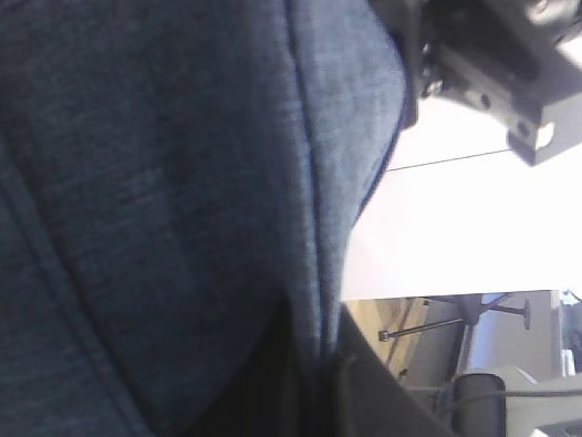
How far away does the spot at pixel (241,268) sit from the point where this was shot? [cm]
10.7 cm
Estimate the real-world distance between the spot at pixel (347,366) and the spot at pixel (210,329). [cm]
3.5 cm
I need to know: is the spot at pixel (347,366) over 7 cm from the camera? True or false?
True
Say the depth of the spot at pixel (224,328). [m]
0.113 m
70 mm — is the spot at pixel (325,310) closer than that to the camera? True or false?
False
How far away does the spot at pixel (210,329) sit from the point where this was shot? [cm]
11.3 cm
